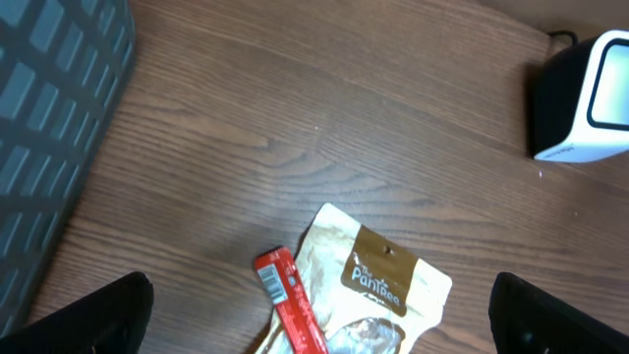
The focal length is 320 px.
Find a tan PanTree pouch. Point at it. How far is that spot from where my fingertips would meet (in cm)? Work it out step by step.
Where the fingertips would meet: at (313, 291), depth ≈ 9.5 cm
Tan PanTree pouch: at (376, 290), depth ≈ 28.8 cm
Forward = object depth - fingertip depth = 28.8 - 9.5 = 19.3 cm
Right of the fingertips ≈ 5.6 cm
Down from the fingertips ≈ 6.8 cm
Total distance = sqrt(forward^2 + right^2 + down^2) = sqrt(19.3^2 + 5.6^2 + 6.8^2) = 21.2 cm
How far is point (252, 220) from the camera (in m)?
0.297
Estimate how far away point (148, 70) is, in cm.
29.5
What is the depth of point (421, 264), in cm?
32.2
